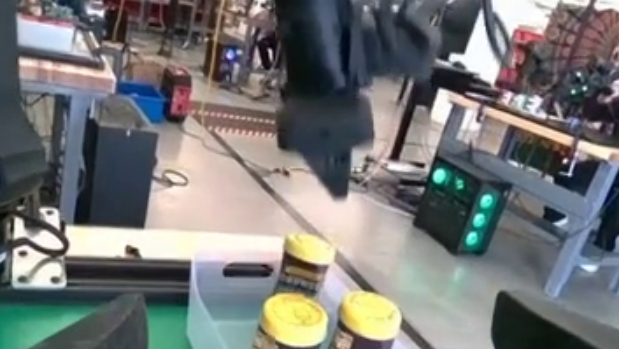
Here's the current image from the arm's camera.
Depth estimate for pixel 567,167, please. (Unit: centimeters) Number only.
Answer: 333.2
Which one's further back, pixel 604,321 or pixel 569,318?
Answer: pixel 604,321
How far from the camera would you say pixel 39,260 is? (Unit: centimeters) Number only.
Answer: 55.2
